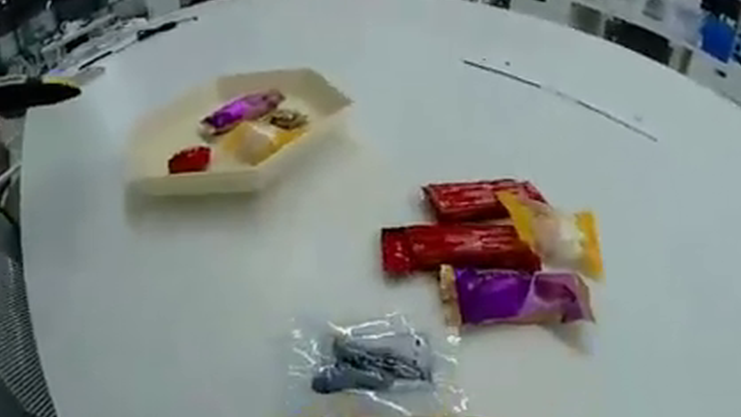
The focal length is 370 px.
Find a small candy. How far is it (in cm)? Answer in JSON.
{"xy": [477, 297], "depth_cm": 18.6}
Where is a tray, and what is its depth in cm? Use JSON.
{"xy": [169, 130], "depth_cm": 31.6}
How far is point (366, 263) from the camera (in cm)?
21.6
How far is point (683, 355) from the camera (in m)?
0.17
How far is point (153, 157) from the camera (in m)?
0.28
